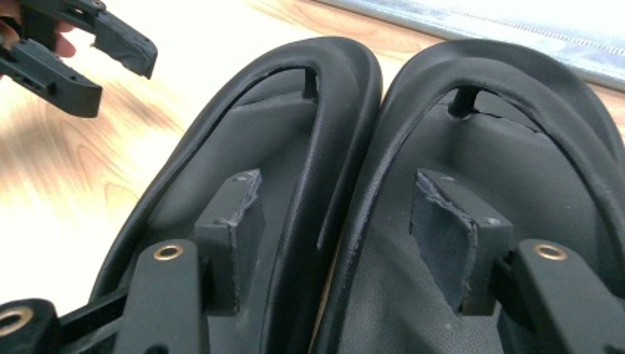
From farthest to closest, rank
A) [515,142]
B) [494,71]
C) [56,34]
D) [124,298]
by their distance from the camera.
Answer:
[56,34]
[515,142]
[494,71]
[124,298]

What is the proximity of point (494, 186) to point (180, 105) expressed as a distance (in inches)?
8.87

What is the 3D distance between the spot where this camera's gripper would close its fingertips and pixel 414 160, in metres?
0.074

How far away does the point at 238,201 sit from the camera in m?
0.080

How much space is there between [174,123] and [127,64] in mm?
49

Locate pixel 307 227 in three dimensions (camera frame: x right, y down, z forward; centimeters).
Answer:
(-0.2, 1.9, 11.8)

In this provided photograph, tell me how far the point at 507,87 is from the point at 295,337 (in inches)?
4.89

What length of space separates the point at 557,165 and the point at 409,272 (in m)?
0.088

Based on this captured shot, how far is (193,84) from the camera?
267 millimetres

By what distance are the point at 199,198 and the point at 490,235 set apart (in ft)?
0.459

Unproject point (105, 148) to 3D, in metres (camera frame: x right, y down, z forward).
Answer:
(-0.158, -0.022, 0.243)

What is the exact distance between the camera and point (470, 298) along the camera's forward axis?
7.5 centimetres

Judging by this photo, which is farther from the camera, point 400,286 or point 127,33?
point 127,33

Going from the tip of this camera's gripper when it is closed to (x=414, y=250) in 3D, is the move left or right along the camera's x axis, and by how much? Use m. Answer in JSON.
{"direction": "right", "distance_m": 0.036}

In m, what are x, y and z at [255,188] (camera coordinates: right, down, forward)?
(-0.016, 0.003, 0.091)

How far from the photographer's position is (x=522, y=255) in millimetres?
65

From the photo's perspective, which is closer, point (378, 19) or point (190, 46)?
point (378, 19)

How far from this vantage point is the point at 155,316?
0.052 m

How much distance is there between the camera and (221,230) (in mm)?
70

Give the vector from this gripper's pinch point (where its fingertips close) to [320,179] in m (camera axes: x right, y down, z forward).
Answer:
(-0.005, -0.006, 0.011)

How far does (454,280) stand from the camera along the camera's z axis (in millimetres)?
78

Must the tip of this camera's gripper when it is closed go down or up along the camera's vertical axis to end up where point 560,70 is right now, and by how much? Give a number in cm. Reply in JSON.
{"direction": "up", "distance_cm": 6.1}

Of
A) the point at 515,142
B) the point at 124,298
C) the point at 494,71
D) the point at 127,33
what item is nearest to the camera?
the point at 124,298

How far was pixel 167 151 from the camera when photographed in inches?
8.95

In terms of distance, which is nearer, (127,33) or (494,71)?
(494,71)

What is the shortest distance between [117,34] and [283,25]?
0.140m

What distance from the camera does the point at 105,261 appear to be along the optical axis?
0.149 meters
